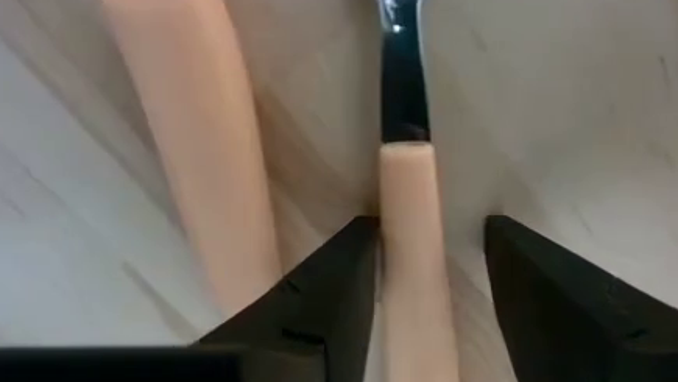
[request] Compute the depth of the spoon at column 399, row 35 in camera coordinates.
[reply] It's 8.2 centimetres away.
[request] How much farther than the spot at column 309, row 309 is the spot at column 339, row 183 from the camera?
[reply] About 2.9 centimetres.
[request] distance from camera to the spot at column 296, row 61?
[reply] The depth is 8.8 centimetres.
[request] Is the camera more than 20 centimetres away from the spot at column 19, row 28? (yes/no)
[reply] no
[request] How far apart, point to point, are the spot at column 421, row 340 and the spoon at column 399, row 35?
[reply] Around 6.0 centimetres, point to point.
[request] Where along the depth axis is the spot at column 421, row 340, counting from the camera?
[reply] About 10.2 centimetres.
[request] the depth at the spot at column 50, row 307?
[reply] 12.6 centimetres.
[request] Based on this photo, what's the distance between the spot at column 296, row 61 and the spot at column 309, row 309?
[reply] Looks like 4.3 centimetres.
